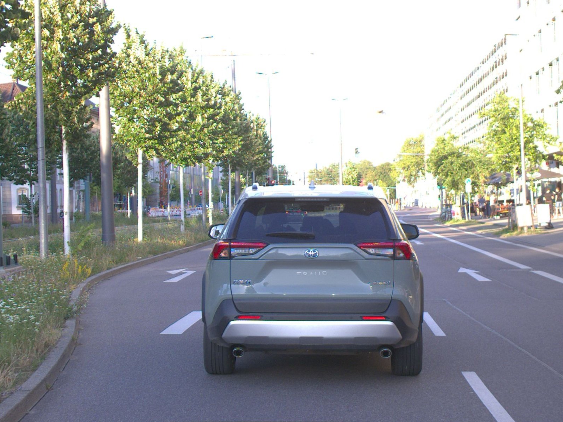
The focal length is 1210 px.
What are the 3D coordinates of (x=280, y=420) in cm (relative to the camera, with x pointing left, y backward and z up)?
(1, -849, -146)

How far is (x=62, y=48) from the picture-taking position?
26.5m

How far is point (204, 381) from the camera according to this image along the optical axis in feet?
32.1

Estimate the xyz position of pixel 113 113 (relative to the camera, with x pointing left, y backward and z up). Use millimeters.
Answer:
(4497, -32132, 2599)

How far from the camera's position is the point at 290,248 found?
8930 mm

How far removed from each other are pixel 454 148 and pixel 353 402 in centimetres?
7121

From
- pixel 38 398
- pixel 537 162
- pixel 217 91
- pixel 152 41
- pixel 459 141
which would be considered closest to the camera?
pixel 38 398

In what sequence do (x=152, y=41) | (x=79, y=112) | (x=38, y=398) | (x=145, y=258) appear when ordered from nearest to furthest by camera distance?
(x=38, y=398), (x=79, y=112), (x=145, y=258), (x=152, y=41)

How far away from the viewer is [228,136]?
4786 cm

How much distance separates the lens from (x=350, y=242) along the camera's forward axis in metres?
9.82

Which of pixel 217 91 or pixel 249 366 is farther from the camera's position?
pixel 217 91

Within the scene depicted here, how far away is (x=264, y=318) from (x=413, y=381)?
4.33ft

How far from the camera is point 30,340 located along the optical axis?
427 inches

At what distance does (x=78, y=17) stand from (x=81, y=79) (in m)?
1.66

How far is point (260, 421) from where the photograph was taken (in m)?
8.52

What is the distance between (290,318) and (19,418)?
2.10m

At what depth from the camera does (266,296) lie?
893 cm

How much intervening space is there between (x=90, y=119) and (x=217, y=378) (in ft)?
60.7

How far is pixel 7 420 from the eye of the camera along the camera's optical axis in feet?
26.0

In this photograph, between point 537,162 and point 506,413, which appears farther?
point 537,162

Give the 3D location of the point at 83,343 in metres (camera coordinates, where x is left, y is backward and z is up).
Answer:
(2.06, -12.47, -1.36)

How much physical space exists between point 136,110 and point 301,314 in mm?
28623

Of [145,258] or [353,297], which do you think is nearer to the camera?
[353,297]
